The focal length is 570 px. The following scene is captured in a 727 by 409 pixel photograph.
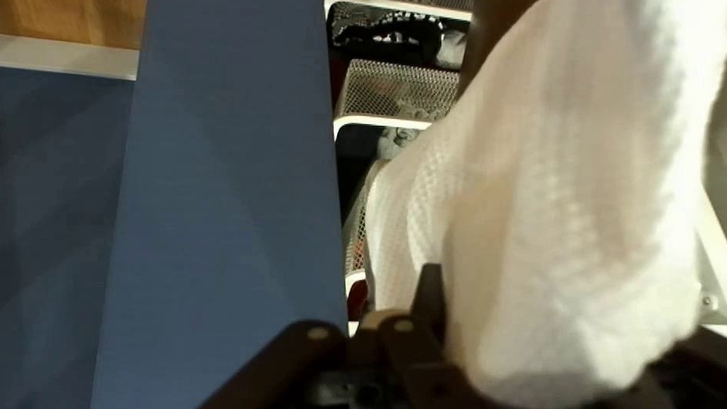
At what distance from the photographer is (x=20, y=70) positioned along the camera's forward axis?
1193mm

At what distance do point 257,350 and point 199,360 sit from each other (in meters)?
0.029

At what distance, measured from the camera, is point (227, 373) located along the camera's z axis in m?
0.282

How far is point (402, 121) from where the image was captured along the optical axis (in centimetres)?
62.4

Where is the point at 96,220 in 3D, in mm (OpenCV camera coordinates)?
(-512, 32, 1080)

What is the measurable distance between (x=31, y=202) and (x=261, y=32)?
870mm

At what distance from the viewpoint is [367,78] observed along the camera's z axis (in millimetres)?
674

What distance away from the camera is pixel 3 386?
900 millimetres

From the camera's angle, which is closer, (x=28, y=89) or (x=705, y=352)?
(x=705, y=352)

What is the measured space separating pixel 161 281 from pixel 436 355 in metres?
0.220

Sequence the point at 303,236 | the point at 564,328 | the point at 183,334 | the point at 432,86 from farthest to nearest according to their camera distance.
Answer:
the point at 432,86
the point at 303,236
the point at 183,334
the point at 564,328

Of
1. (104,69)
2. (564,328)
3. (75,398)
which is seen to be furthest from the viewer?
(104,69)

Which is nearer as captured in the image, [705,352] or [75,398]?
[705,352]

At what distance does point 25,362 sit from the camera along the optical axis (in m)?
0.925

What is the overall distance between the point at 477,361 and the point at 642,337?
32 millimetres

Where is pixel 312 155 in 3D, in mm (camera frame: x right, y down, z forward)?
(-32, -30, 359)

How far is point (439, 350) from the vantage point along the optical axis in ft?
0.375

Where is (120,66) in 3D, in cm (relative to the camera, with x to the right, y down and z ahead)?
(-53.8, -30.6, 126.5)

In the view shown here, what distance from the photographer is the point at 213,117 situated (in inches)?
13.98

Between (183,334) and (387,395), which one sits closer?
(387,395)

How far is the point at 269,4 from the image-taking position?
0.418 metres

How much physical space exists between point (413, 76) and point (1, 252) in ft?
2.648

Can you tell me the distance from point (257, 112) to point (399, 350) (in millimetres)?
277
